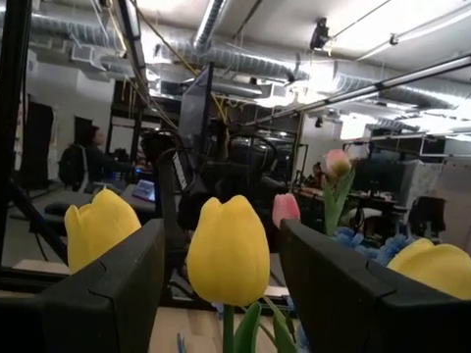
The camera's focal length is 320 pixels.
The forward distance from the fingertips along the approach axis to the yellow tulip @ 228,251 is 15 mm.
